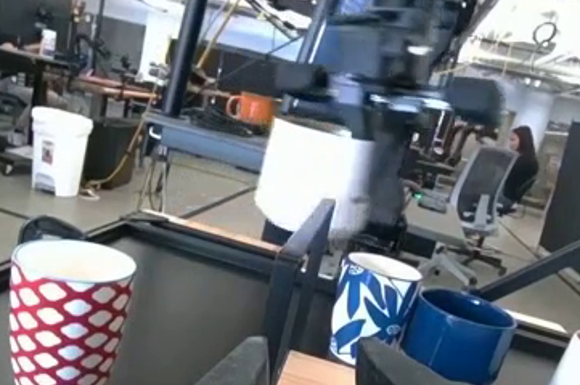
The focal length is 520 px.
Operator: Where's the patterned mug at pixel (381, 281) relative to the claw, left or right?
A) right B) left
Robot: A) right
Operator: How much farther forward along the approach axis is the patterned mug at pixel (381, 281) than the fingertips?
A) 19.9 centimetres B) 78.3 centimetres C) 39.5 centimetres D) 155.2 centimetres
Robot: C) 39.5 centimetres
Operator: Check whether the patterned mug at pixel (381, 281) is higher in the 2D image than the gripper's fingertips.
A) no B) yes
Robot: B) yes
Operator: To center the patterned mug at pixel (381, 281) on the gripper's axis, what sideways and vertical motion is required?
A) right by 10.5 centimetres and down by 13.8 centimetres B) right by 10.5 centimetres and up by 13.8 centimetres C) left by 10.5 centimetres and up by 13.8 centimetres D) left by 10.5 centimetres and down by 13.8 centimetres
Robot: A) right by 10.5 centimetres and down by 13.8 centimetres
